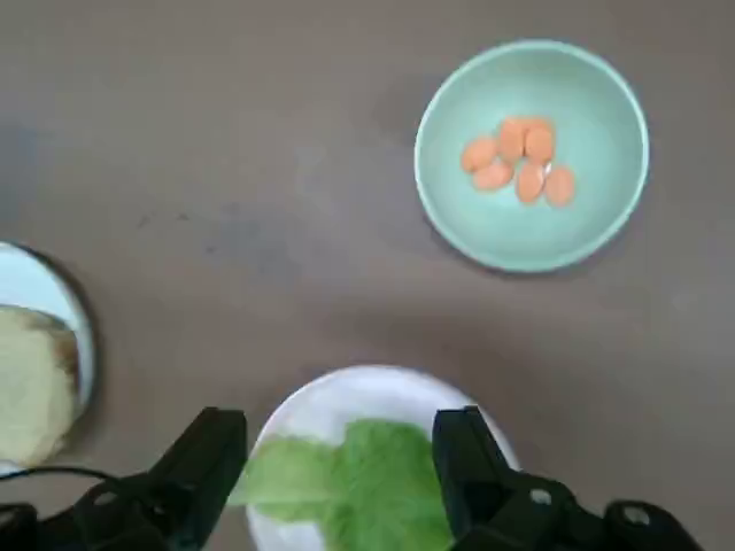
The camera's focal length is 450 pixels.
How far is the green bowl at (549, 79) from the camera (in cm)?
24.7
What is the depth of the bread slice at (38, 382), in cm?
32.2
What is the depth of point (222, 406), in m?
0.328
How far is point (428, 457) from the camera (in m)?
0.296
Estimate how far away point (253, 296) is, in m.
0.322
